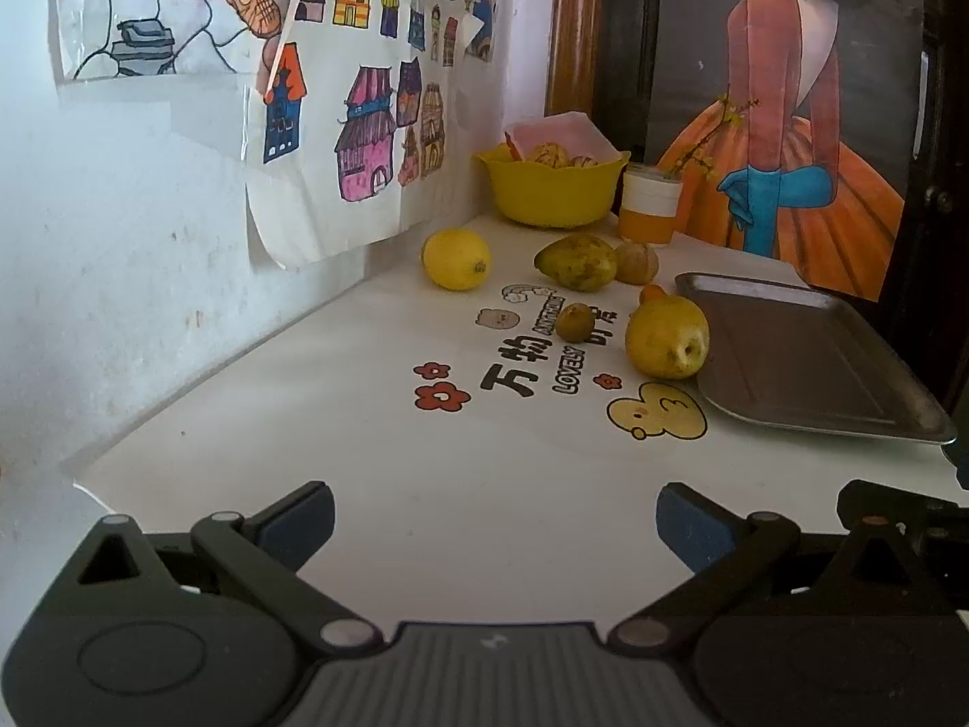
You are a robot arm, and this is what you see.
After a horizontal flip of the picture, would the lemon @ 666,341 sit further to the left or right than the small fruit @ 455,258?
(A) right
(B) left
Answer: B
Does the lemon fall inside the right half of the frame?
(A) yes
(B) no
Answer: A
